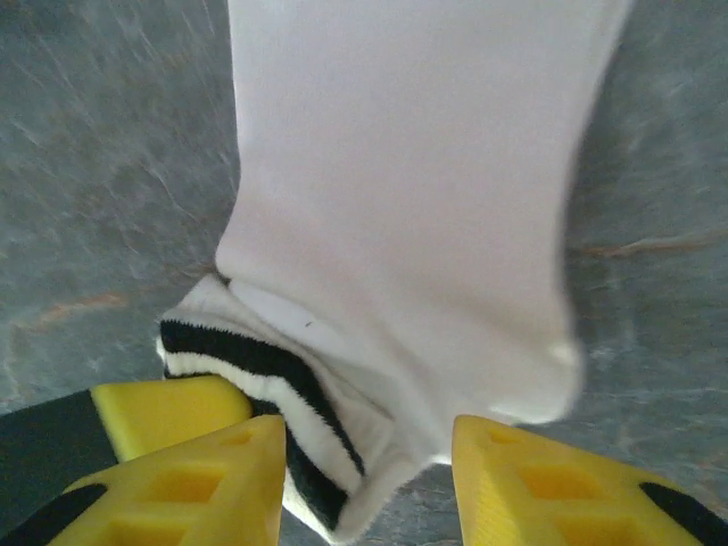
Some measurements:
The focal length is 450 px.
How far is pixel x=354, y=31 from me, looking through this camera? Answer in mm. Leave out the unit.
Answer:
100
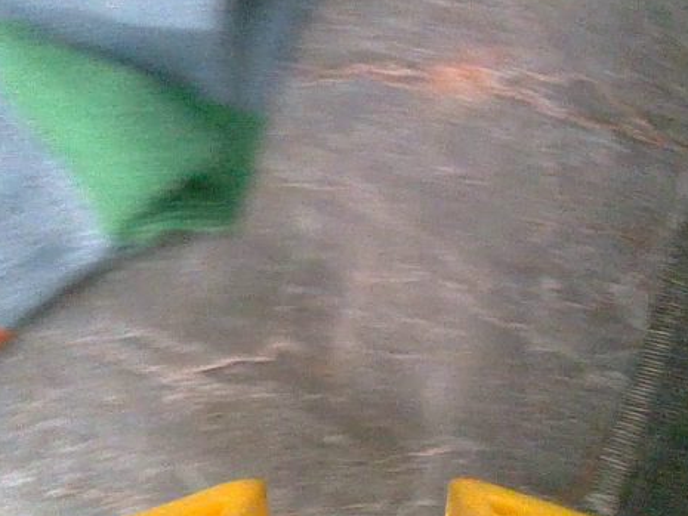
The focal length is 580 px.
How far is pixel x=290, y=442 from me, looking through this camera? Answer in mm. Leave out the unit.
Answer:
126
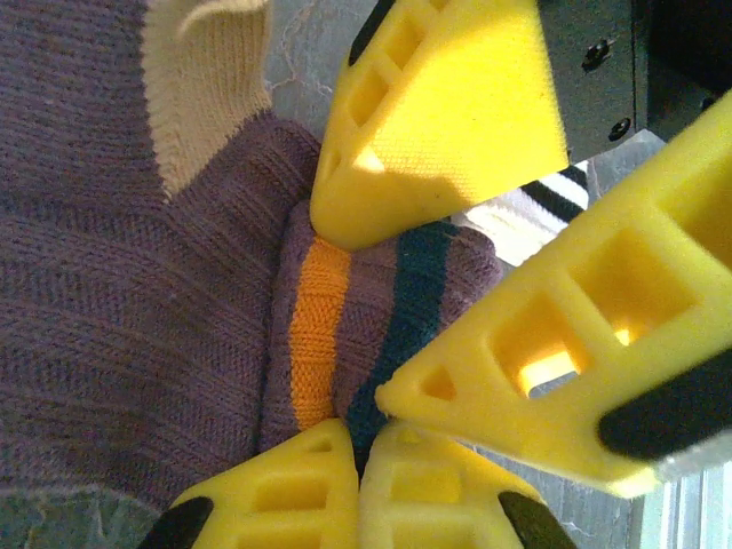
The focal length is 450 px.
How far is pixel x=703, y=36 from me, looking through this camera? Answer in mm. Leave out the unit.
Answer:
77
